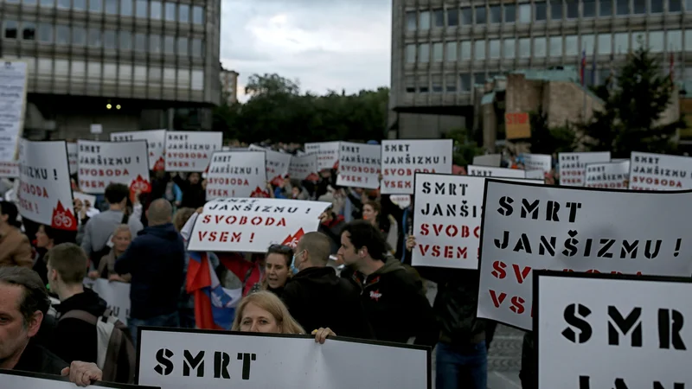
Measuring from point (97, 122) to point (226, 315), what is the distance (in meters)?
71.0

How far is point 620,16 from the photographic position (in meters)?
70.1

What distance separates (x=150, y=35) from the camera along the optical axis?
2825 inches

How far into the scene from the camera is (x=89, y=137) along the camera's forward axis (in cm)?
7250

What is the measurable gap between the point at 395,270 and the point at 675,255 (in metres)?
1.82

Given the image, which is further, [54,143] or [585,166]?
[585,166]

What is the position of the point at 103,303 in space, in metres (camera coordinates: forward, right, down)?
(4.74, -1.48, 0.67)

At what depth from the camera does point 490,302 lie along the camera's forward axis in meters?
4.74

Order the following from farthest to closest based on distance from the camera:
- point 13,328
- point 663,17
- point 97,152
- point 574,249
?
point 663,17, point 97,152, point 574,249, point 13,328

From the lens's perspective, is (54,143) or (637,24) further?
(637,24)

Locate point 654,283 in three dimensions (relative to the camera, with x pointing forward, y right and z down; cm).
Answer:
(285, 113, 33)

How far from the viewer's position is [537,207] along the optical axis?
459 centimetres

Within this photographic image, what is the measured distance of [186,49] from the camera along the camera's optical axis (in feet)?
238

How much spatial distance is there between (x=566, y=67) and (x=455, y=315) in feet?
211

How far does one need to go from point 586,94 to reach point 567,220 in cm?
4950

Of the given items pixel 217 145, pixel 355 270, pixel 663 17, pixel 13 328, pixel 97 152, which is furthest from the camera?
pixel 663 17

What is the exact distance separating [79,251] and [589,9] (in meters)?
73.2

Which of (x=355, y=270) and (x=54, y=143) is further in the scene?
(x=54, y=143)

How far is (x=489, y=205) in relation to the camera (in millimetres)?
4758

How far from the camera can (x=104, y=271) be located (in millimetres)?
7809

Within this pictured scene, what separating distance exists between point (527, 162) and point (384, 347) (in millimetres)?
19982

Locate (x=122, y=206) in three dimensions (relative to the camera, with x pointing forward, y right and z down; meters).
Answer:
(8.36, -2.41, 0.13)

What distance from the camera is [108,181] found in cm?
1209
